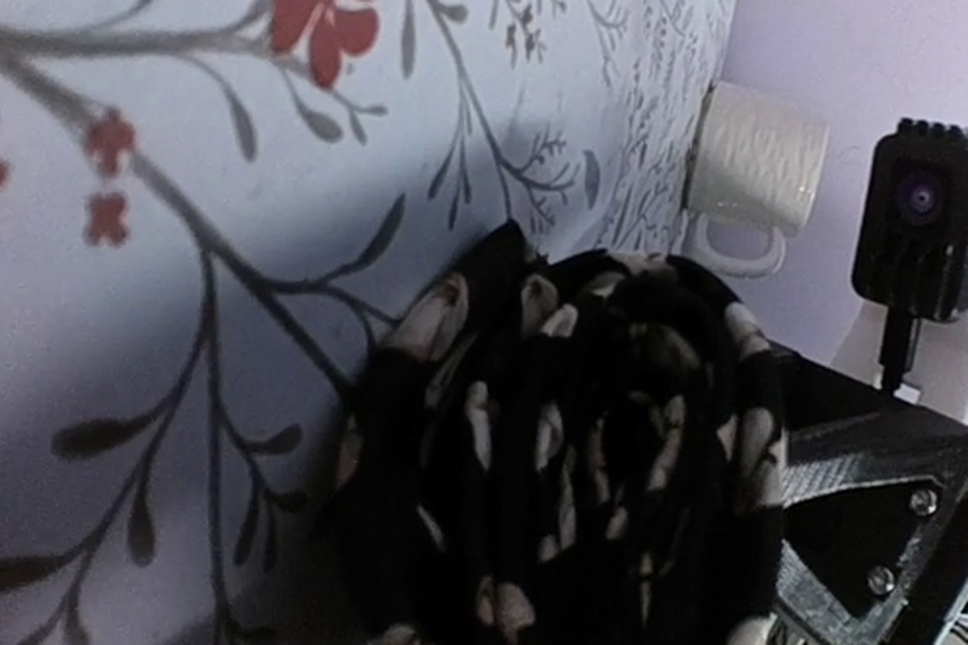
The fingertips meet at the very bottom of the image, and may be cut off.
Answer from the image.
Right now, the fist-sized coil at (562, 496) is 3cm from the gripper tips.
